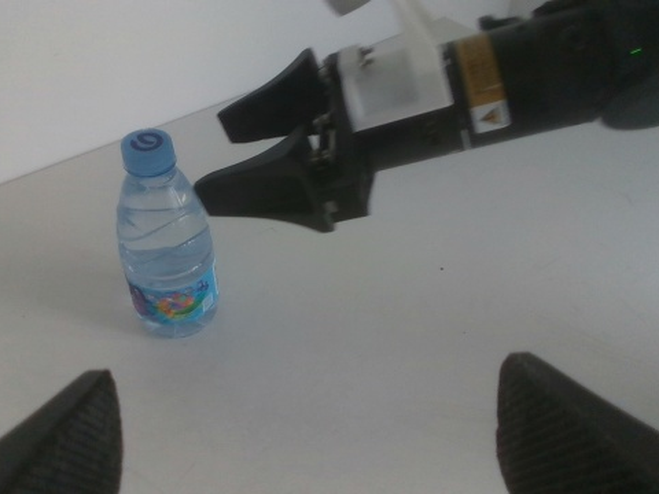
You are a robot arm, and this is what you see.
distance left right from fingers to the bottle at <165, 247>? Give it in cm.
9.1 centimeters left
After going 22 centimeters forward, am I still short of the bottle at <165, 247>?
yep
